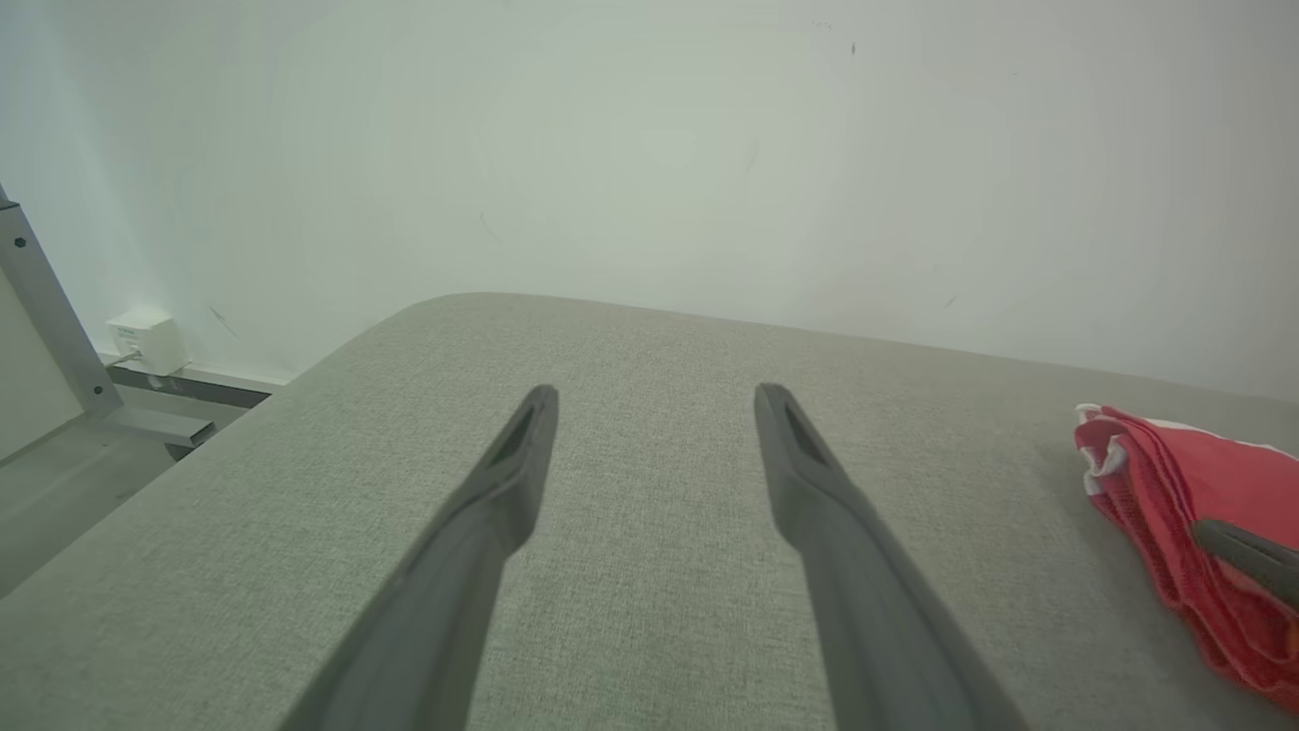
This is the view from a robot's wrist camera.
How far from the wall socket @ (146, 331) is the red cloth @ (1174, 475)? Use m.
1.185
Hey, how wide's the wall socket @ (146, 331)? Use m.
0.103
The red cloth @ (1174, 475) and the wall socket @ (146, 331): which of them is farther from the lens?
wall socket
